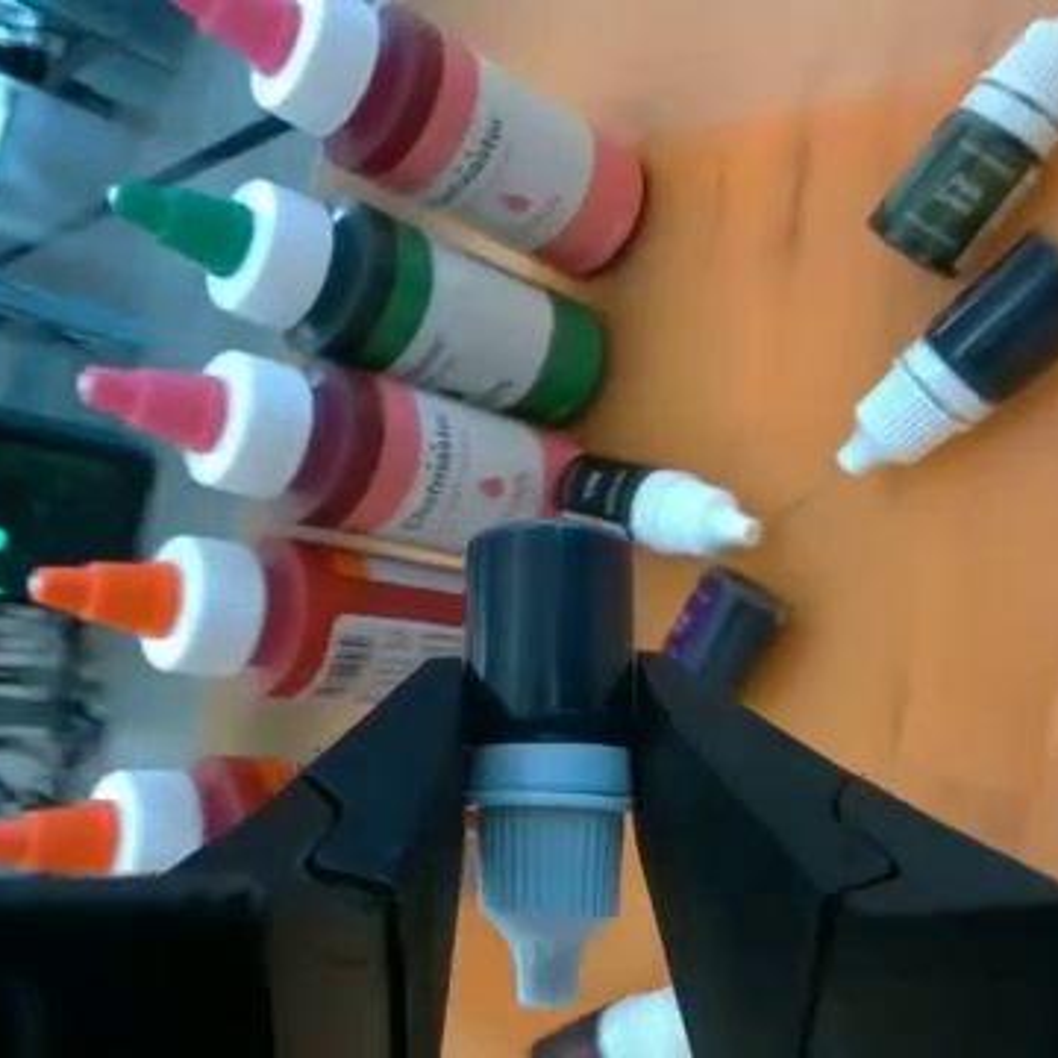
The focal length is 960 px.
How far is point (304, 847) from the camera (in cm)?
6.3
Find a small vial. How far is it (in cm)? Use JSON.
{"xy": [974, 171], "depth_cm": 15.8}
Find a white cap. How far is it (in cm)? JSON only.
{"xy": [268, 292], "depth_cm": 18.5}
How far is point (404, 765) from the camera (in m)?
0.08
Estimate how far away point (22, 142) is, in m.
3.83
